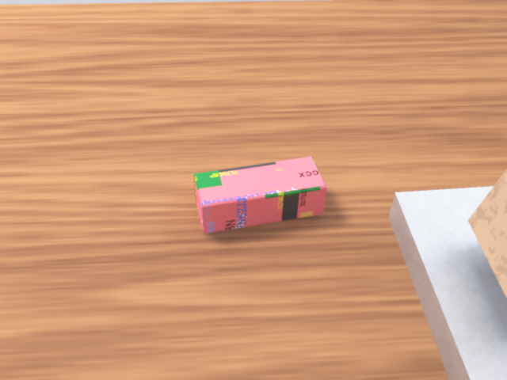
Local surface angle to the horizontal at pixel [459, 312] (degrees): 0
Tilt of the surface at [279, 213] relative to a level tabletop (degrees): 90
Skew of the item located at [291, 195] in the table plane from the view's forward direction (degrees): 75
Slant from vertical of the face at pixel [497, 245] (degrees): 14
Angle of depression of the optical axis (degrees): 44
